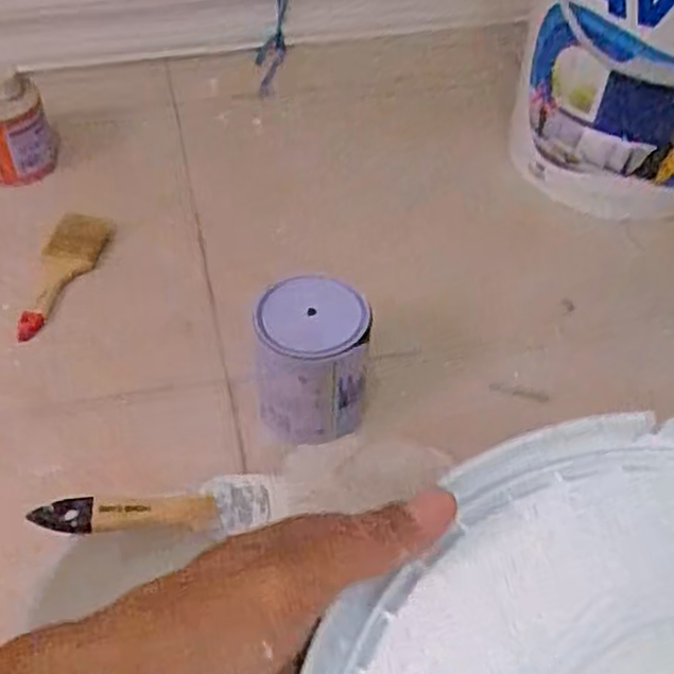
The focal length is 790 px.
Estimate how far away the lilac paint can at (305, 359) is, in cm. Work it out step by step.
Edges: (312, 275), (312, 444)
Real size ≈ 15.5 cm
Apparent size = 444 − 275 = 169 px
Distance = focal length × real size / apparent size = 790 × 15.5 / 169 = 72.5 cm
